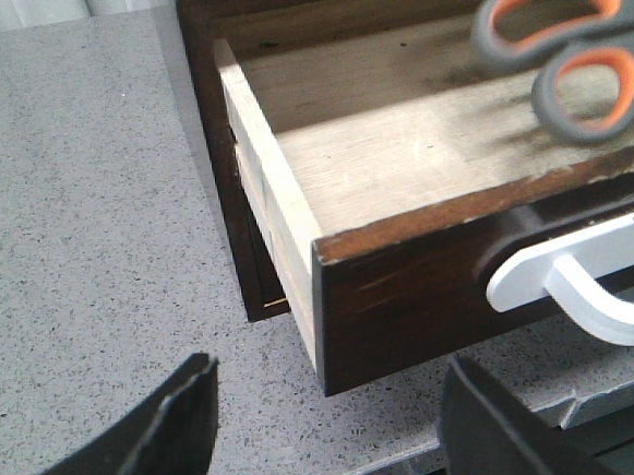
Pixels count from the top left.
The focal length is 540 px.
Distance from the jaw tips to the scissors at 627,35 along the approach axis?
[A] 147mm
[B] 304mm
A
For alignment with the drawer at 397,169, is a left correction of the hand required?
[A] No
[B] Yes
A
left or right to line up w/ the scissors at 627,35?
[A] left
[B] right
B
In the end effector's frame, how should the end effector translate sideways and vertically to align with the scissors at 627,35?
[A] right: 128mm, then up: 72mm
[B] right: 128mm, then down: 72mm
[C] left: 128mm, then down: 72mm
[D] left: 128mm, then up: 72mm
A
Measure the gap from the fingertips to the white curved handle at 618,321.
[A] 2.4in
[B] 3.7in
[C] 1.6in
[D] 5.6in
B
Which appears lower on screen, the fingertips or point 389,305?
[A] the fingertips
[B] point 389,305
A
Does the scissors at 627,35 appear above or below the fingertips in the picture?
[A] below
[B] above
B
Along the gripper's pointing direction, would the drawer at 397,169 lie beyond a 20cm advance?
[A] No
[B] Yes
A
